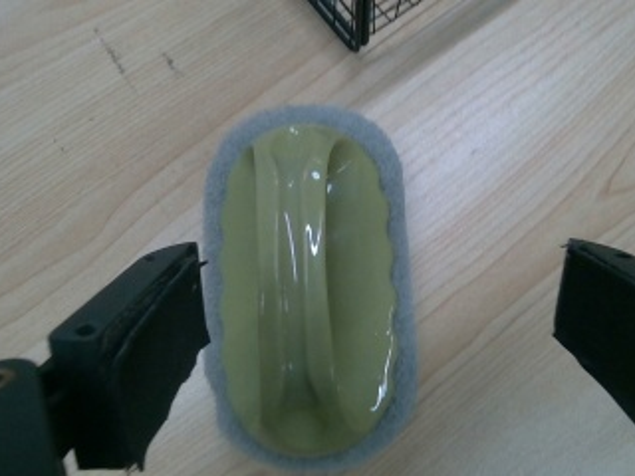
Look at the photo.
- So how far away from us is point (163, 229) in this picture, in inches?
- Approx. 7.7 in.
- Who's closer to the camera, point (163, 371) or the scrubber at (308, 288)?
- Point (163, 371).
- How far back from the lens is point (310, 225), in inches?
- Approx. 5.6 in.
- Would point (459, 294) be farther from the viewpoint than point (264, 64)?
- No.
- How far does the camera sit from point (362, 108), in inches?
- Approx. 7.8 in.
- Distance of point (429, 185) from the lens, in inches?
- Approx. 7.4 in.
